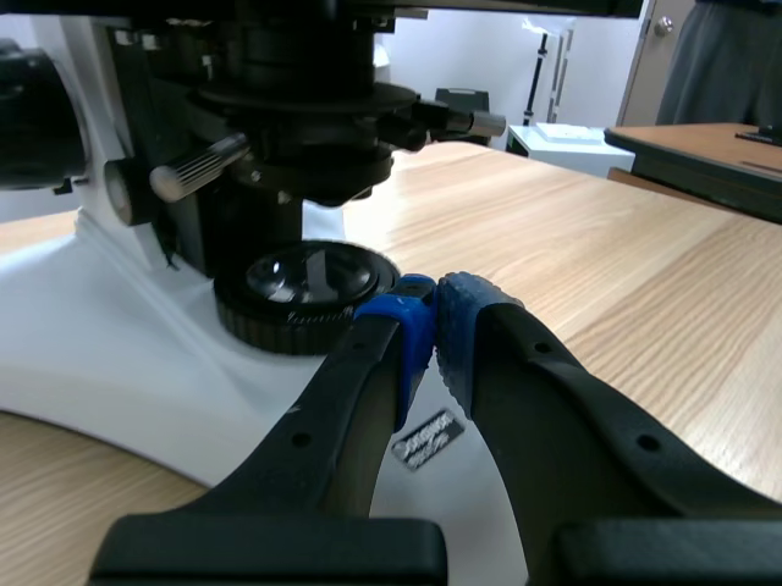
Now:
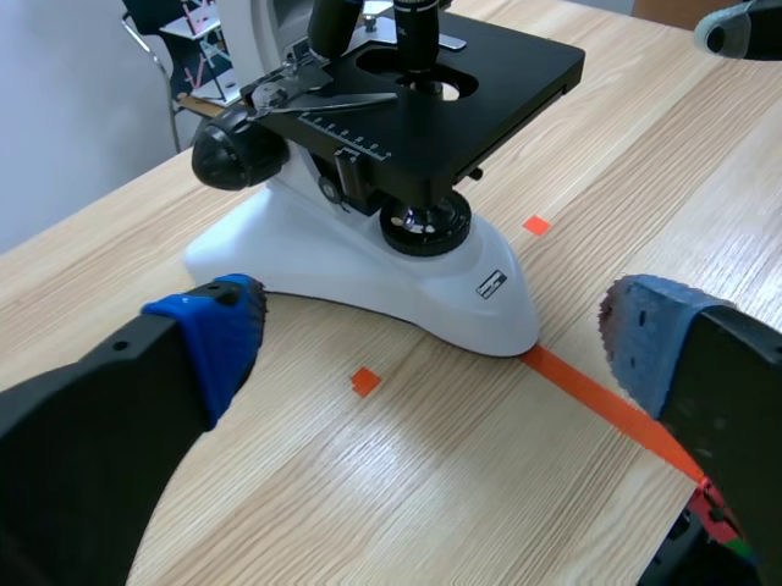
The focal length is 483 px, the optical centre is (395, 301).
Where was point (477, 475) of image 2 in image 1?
out of view
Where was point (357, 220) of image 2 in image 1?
[184, 282]
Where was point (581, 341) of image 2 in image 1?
out of view
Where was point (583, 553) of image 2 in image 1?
out of view
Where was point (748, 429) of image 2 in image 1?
on the gripper
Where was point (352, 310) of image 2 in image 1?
[156, 469]
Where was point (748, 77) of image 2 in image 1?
[760, 241]
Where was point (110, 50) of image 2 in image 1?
hidden
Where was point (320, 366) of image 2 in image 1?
out of view
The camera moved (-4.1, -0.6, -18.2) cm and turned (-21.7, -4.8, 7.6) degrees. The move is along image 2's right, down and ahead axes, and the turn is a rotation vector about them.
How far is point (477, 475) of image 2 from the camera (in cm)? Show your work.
Match in image 1: out of view, so can't triangulate
Depth by eye ~ 31.0 cm
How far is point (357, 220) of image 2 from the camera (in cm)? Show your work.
Match in image 1: (184, 282)
Lens distortion: small
Corrected for the turn = (184, 282) rotated by (21.7, 4.8, -7.6) degrees = (203, 119)
Parallax in x = 203 - 357 = -154 px
Pixels from centre = 203 - 395 = -192 px
Depth = (focal length * move right - pixels from centre * move ahead) / parallax = (483 * (-4.1) - (-192) * (-18.2)) / (-154) = (-1980.3 - 3494.4) / (-154) = -5474.7 / (-154) = 35.5 cm
